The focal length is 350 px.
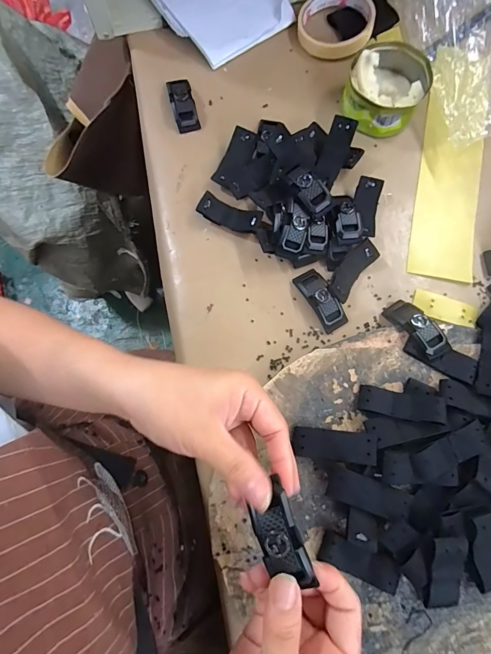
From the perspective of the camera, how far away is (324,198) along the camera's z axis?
331mm

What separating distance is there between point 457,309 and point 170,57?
436 mm

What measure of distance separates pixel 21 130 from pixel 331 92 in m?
0.648

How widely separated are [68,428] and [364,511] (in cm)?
29.1

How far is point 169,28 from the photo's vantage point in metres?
0.424

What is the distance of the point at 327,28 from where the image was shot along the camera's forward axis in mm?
437

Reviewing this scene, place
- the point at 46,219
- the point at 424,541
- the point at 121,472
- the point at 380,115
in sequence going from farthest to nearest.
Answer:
1. the point at 46,219
2. the point at 380,115
3. the point at 121,472
4. the point at 424,541

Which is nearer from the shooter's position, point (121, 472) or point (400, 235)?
point (121, 472)

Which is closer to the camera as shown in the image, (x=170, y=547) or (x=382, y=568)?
(x=382, y=568)

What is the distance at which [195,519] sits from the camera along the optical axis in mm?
369

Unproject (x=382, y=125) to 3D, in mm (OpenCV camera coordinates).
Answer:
(149, -218, 379)

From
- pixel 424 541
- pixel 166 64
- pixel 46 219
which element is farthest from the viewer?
pixel 46 219

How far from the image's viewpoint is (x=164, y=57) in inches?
16.62

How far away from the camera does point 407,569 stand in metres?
0.270

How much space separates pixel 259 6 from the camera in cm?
41.7

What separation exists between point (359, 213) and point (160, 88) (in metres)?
0.270

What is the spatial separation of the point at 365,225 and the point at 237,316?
0.516 feet

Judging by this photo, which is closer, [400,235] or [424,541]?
[424,541]

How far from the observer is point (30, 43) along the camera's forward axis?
0.730 m

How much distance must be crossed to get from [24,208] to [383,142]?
708mm

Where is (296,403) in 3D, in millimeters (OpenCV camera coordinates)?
(46, 68, 314)

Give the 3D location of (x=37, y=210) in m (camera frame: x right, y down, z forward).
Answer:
(-0.437, -0.245, 0.736)

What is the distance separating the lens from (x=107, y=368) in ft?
0.746
